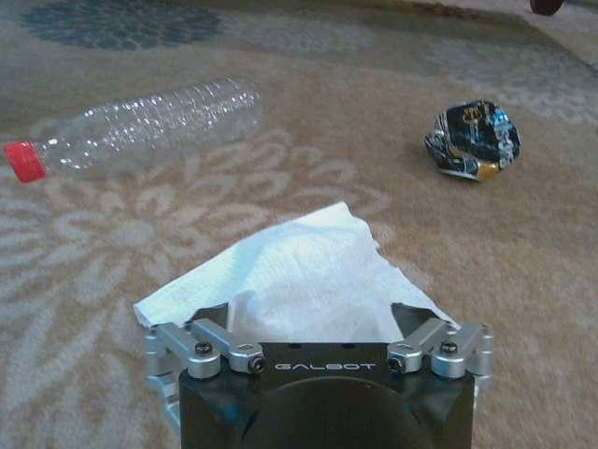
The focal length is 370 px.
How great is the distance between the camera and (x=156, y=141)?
0.349m

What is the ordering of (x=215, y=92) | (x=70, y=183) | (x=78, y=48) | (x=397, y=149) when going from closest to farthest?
(x=70, y=183)
(x=215, y=92)
(x=397, y=149)
(x=78, y=48)

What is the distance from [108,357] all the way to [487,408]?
222 mm

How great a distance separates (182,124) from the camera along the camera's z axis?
0.353m

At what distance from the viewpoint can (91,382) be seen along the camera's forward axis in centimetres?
20.2

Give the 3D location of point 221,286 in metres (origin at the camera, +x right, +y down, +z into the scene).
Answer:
(-0.045, 0.039, 0.232)

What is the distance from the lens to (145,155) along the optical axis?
35.1cm

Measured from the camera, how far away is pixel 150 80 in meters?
0.512

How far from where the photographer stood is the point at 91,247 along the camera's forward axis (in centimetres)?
27.5

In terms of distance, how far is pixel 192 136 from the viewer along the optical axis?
1.211 feet

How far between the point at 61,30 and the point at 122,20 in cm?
12.2

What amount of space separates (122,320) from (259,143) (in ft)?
0.799

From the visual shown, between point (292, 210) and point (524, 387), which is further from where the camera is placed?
point (292, 210)

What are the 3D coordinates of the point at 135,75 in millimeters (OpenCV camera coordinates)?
(-226, -215, 522)

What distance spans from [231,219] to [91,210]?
0.117 metres

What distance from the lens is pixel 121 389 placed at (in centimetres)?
20.0

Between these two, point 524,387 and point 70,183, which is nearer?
point 524,387

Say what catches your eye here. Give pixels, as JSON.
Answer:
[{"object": "paper", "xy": [299, 271]}]
